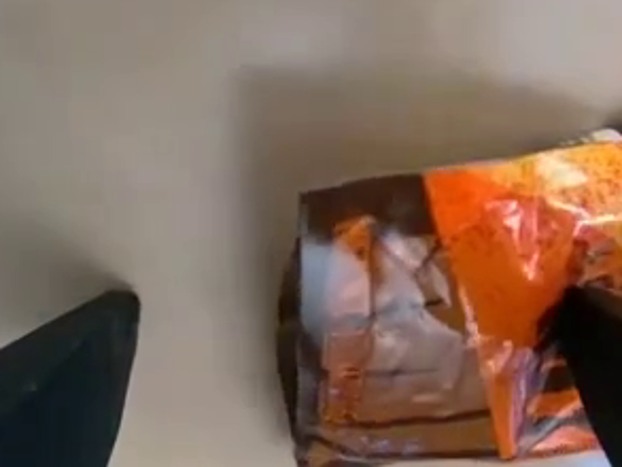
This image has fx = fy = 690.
| depth reading for the red-orange spice packet seen at (553, 255) (centimeters) | 10.1 |
| point (567, 359)–point (270, 302) distance (centimeters) | 4.7 |
| depth at point (408, 134) (centimeters) | 10.0 |
